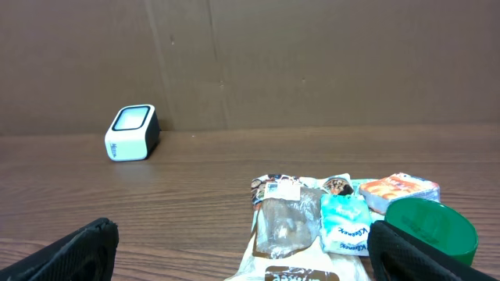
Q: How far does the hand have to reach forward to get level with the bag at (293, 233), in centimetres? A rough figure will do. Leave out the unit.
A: 14
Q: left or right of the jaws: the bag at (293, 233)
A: right
